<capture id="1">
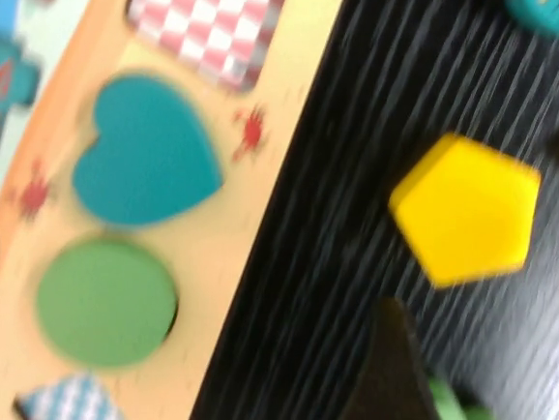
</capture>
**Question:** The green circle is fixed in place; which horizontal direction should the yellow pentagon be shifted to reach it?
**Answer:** Left.

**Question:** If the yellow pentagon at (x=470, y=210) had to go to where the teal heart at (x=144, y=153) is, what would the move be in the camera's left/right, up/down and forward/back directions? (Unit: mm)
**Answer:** 79 millimetres to the left, 14 millimetres up, 1 millimetre forward.

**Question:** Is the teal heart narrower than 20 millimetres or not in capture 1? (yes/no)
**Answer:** No.

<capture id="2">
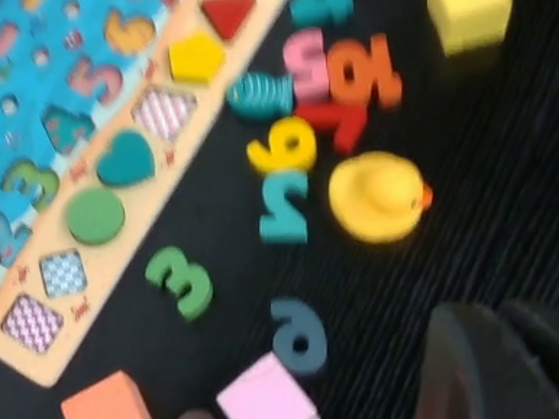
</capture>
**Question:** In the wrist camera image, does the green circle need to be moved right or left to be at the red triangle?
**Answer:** Right.

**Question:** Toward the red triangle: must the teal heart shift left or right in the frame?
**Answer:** Right.

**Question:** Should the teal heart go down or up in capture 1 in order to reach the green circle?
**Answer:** Down.

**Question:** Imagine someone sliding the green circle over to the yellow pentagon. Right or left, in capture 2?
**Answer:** Right.

